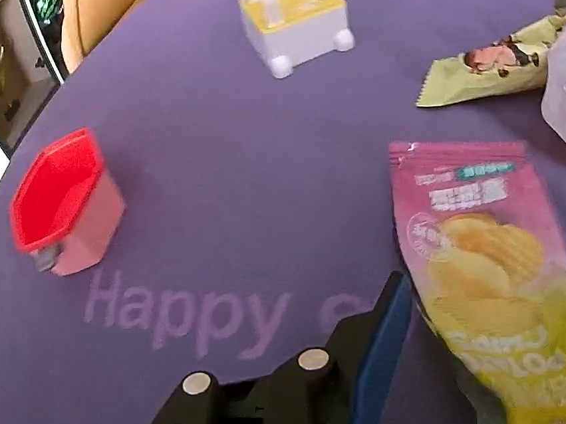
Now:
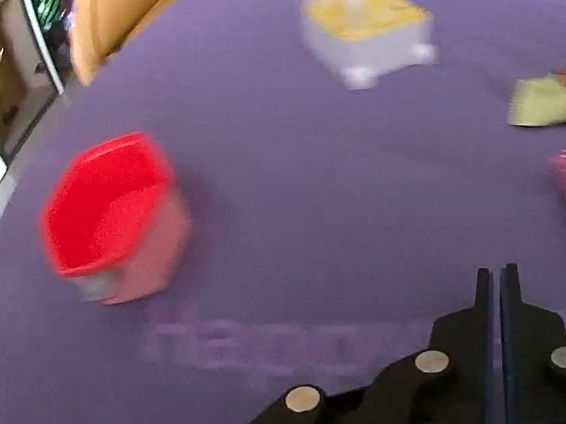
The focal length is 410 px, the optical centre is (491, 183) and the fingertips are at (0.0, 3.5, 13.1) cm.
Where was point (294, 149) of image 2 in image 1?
[216, 137]
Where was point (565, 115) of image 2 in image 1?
[467, 95]
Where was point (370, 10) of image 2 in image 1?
[284, 3]
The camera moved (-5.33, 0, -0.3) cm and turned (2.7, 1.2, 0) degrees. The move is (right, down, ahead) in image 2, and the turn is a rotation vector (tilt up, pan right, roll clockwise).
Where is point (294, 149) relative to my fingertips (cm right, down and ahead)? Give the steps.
Same point in image 1: (216, 137)
Lens distortion: too large to triangulate
Depth ≈ 17.6 cm
Right of the camera ≈ -9.2 cm
Down from the camera ≈ -1.6 cm
From the fingertips = (right, down, depth) − fingertips = (-9.2, -1.6, 17.6) − (0.0, 3.5, 13.1) = (-9.2, -5.1, 4.5) cm
Between the fingers? no
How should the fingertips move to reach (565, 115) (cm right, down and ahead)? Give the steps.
Same point in image 1: (467, 95)
Lens distortion: small
Corrected for the turn = (467, 95) rotated by (-2.7, -1.2, 0) degrees = (459, 115)
Shift in x = 459 − 565 = -106 px
Pixels from centre = 459 − 491 = -32 px
Depth = (focal length × move right − pixels from centre × move ahead) / shift = (410 × (-5.33) − (-32) × (-0.3)) / (-106) = (-2185.3 − 9.6) / (-106) = -2194.9 / (-106) = 20.7 cm
Right of the camera = (x − centre x) × depth / focal length = (565 − 491) × 20.7 / 410 = 3.7 cm
Down from the camera = (y − centre y) × depth / focal length = (115 − 183) × 20.7 / 410 = -3.4 cm
From the fingertips = (right, down, depth) − fingertips = (3.7, -3.4, 20.7) − (0.0, 3.5, 13.1) = (3.7, -6.9, 7.6) cm
Between the fingers? no
